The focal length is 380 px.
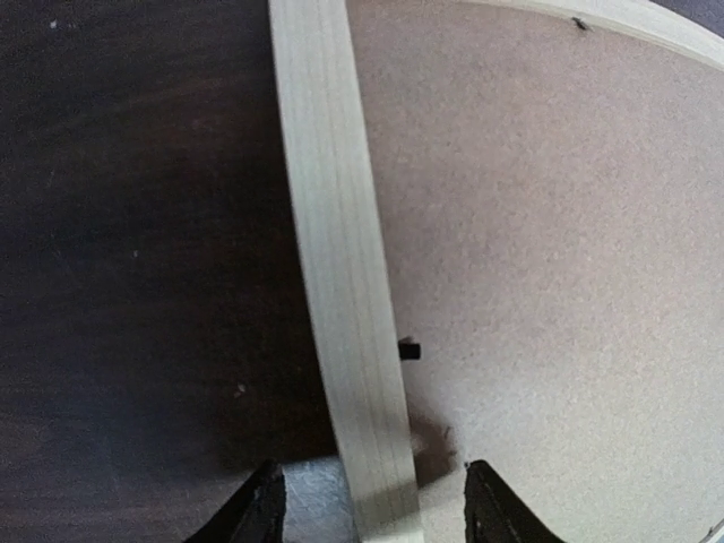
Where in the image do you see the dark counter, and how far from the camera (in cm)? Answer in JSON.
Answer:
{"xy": [125, 283], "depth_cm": 9.3}

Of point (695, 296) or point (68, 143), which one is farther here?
point (695, 296)

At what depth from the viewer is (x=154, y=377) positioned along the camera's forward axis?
9.7 centimetres

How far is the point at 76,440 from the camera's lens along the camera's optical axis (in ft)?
0.305

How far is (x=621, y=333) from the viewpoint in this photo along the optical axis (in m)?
0.109

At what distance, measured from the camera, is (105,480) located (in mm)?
96

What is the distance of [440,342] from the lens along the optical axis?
0.330 ft

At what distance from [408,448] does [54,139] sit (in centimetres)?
13.8

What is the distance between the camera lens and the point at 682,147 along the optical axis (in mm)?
111

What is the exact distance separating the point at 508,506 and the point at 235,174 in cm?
10.5

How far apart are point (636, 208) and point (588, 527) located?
12.2cm

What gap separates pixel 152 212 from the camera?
0.093 metres

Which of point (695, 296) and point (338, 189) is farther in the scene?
point (695, 296)

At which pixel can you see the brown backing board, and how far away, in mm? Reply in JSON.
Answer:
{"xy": [543, 249], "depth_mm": 104}

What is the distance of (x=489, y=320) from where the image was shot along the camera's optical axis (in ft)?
0.335

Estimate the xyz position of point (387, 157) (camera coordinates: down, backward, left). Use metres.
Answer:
(-0.033, -0.096, -0.004)

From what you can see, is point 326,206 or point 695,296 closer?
point 326,206

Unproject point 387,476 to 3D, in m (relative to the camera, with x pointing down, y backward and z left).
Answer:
(0.051, -0.092, -0.004)

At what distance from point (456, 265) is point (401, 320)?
21 millimetres
